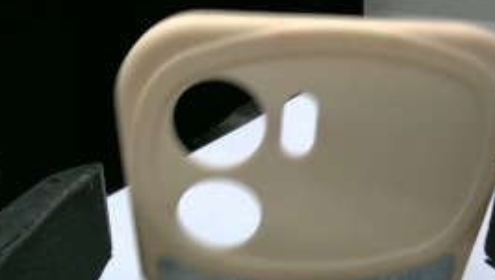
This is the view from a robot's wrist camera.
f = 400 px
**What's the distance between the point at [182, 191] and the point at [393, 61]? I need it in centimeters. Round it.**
approx. 4cm

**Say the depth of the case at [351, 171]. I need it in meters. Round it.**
approx. 0.07m

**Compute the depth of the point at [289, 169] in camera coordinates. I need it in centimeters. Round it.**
approx. 7cm

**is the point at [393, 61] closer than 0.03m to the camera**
nope

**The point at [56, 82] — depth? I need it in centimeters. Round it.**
approx. 94cm

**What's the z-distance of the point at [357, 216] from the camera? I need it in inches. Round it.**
approx. 3in

